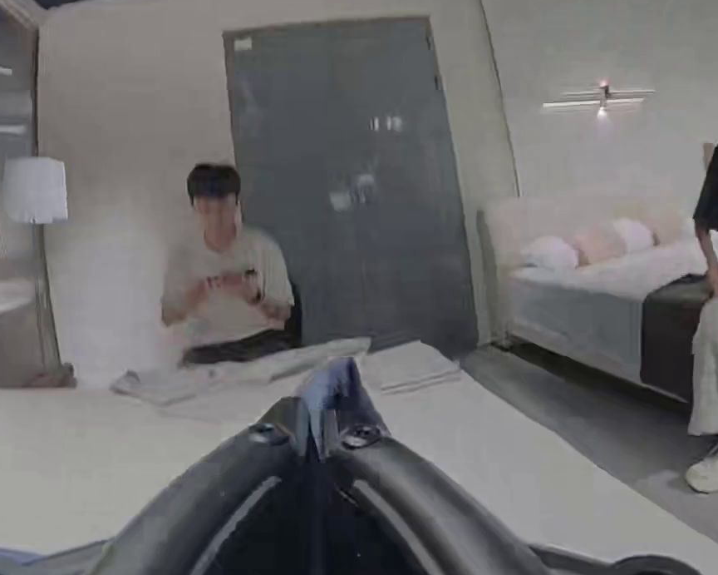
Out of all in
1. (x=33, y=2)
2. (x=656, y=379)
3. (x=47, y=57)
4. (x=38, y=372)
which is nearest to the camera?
(x=656, y=379)

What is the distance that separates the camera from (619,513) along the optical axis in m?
0.517

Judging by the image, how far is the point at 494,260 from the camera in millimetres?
2940

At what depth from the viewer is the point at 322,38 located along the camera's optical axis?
2.847 meters

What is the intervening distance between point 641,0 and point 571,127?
161.5 cm

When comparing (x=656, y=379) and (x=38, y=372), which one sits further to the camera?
(x=38, y=372)

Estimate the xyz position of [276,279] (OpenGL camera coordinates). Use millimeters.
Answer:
(-309, 28, -1758)

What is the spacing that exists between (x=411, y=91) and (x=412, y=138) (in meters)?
0.326

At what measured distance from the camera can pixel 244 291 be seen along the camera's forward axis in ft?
5.403

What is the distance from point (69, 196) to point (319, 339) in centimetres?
189.2

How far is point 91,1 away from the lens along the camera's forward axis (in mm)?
2554

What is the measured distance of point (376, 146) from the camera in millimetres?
2983

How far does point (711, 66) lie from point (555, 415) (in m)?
3.837

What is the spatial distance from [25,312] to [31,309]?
0.079 m

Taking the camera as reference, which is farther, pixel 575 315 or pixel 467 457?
pixel 575 315

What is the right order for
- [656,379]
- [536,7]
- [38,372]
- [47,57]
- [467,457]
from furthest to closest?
[536,7], [47,57], [38,372], [656,379], [467,457]

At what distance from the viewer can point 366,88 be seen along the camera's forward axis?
293.0 centimetres

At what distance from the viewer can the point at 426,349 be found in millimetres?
1376

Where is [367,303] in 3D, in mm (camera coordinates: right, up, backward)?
(57, -104, -3080)

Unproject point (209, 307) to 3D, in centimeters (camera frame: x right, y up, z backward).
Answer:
(-55.6, -8.6, -172.3)

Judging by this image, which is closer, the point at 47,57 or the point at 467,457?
the point at 467,457

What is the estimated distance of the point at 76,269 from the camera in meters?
2.698

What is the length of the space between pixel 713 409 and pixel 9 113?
3677 mm
